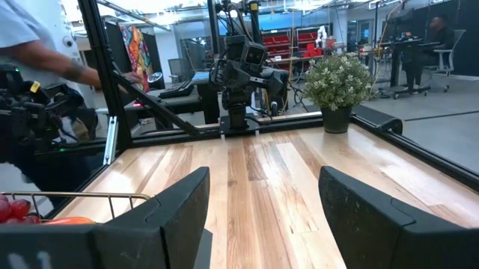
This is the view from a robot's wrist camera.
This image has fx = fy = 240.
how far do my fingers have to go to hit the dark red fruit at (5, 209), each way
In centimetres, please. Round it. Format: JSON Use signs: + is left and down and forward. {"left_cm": 25, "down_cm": 10, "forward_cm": 10}
